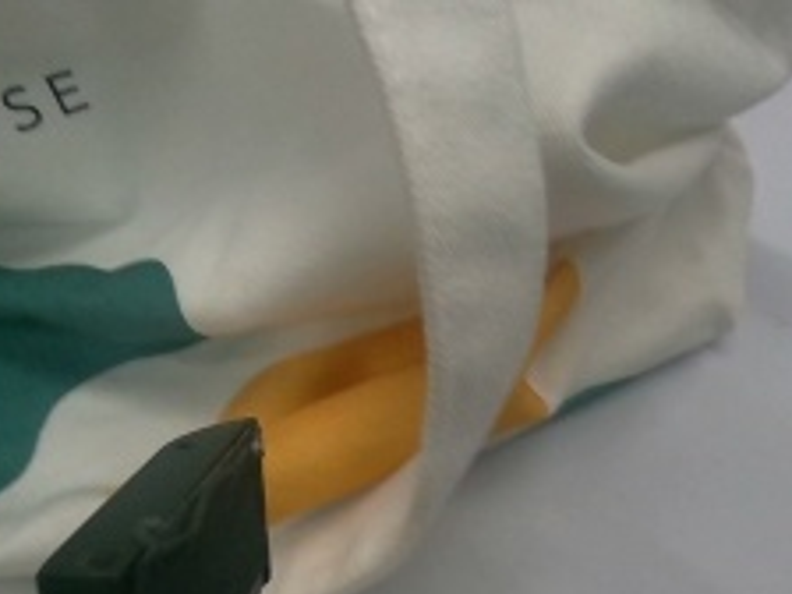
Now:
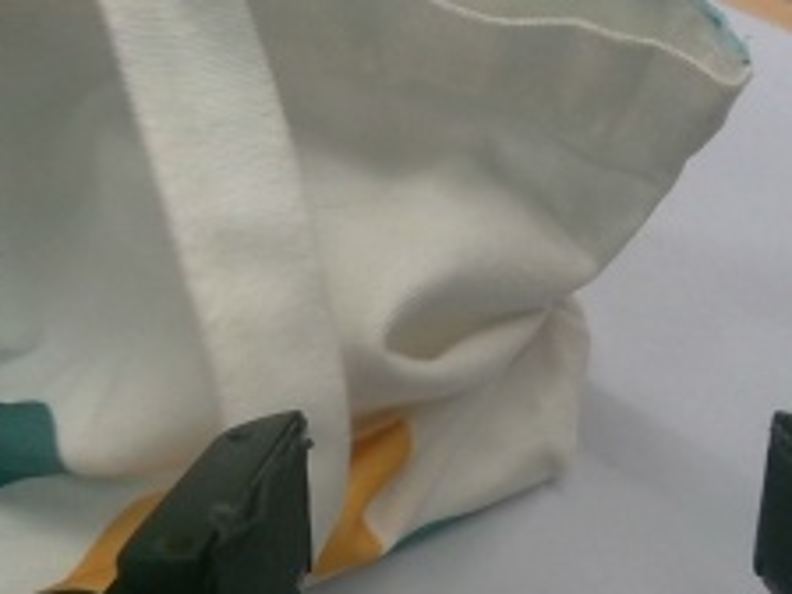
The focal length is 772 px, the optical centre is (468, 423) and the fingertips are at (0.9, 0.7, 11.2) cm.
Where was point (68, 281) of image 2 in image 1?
[167, 132]
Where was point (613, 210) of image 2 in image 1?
out of view
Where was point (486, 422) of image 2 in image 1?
[648, 270]
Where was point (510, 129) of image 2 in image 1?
out of view
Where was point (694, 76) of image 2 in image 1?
out of view
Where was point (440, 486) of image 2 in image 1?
[602, 344]
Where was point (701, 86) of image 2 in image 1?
out of view
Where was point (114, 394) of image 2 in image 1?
[238, 240]
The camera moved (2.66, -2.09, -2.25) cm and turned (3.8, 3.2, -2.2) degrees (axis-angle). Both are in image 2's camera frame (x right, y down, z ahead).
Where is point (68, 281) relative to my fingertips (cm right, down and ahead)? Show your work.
In image 1: (167, 132)
Lens distortion: small
Corrected for the turn = (167, 132) rotated by (-3.8, -3.2, 2.2) degrees = (134, 171)
Disparity in y = 171 - 281 = -110 px
Pixels from centre = 171 - 423 = -252 px
Depth = (focal length × move down - pixels from centre × move ahead) / disparity = (772 × (-2.09) - (-252) × (-2.25)) / (-110) = (-1613.48 - 567) / (-110) = -2180.48 / (-110) = 19.8 cm
Right of the camera = (x - centre x) × depth / focal length = (68 - 468) × 19.8 / 772 = -10.3 cm
Down from the camera = (y - centre y) × depth / focal length = (281 - 423) × 19.8 / 772 = -3.6 cm
From the fingertips = (right, down, depth) - fingertips = (-10.3, -3.6, 19.8) - (0.9, 0.7, 11.2) = (-11.2, -4.3, 8.6) cm
Is that point where the fingertips would close? no
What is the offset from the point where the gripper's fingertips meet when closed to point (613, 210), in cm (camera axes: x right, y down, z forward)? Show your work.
In image 1: out of view, so can't triangulate
Depth by eye ≈ 17.4 cm
Right of the camera = (x - centre x) × depth / focal length = (613 - 468) × 17.4 / 772 = 3.3 cm
Down from the camera = (y - centre y) × depth / focal length = (210 - 423) × 17.4 / 772 = -4.8 cm
From the fingertips = (right, down, depth) - fingertips = (3.3, -4.8, 17.4) - (0.9, 0.7, 11.2) = (2.4, -5.5, 6.2) cm
Is that point where the fingertips would close? no
